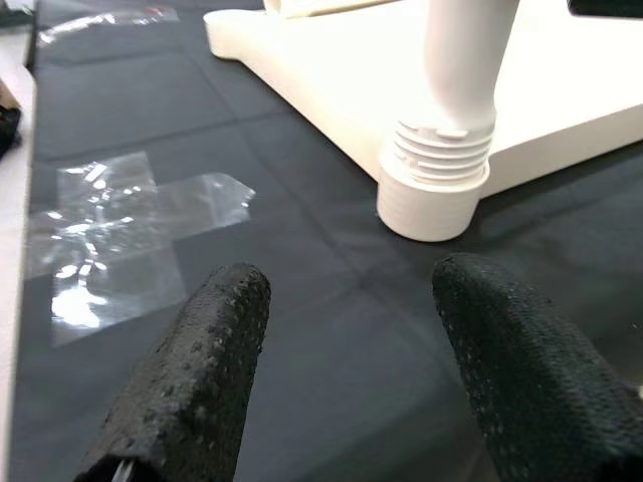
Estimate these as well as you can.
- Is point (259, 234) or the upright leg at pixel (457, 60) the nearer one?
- the upright leg at pixel (457, 60)
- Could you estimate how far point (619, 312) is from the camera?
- around 18.8 cm
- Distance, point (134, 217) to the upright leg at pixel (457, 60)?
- around 18.5 cm
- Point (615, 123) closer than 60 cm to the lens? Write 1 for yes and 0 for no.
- 1
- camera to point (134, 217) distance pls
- around 22.7 cm
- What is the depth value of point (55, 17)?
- around 47.9 cm
